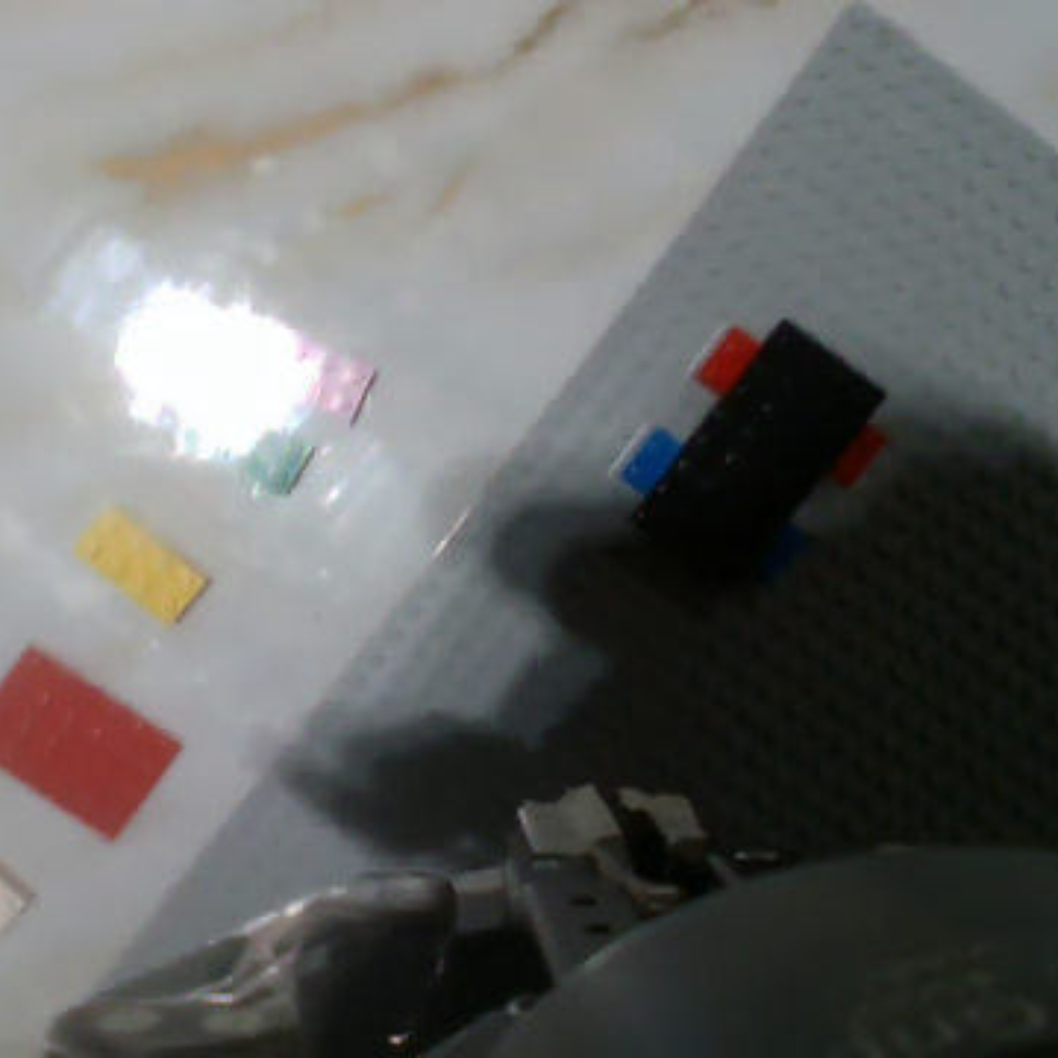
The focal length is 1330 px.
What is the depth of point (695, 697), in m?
0.346
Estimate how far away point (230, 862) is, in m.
0.349
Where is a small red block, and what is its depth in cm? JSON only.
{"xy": [77, 747], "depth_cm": 34.4}
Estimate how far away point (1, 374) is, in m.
0.338
